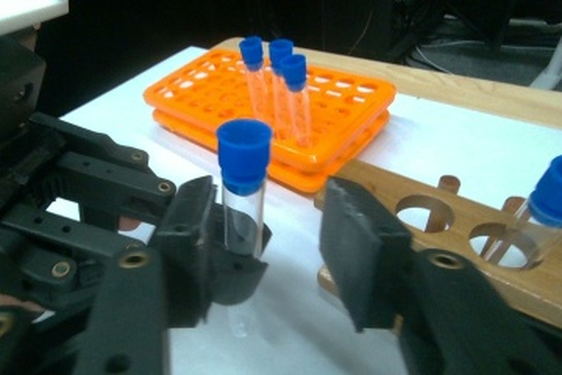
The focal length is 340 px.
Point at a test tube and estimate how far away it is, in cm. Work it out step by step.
Location: (244, 135)
Endpoints: (222, 188), (264, 188)
Size in pixels = 264 - 222 = 42 px
Physical size ≈ 1.3 cm
Depth = focal length * physical size / size in pixels = 340 * 1.3 / 42 = 10.5 cm
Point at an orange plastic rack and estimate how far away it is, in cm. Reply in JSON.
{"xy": [197, 97], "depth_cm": 35.2}
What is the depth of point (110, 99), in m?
0.51
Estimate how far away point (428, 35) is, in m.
1.77
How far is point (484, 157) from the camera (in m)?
0.28
